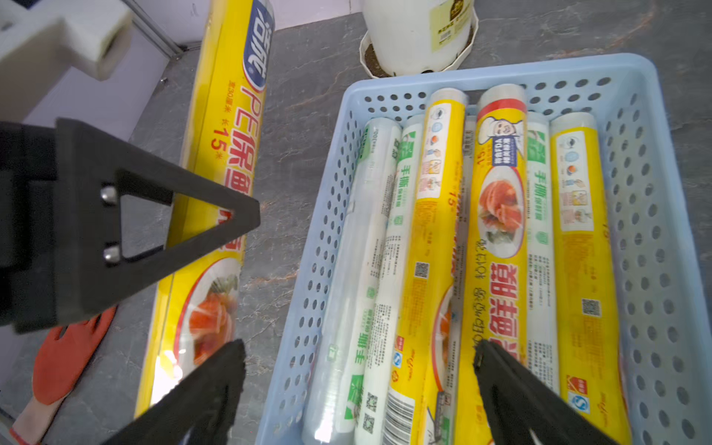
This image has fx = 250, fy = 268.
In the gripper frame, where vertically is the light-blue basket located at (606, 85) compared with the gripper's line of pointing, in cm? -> Up: 8.7 cm.
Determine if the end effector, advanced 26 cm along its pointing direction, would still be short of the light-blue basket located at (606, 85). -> No.
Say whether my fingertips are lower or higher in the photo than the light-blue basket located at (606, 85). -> Lower.
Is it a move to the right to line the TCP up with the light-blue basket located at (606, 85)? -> Yes.
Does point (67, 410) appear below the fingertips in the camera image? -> Yes.
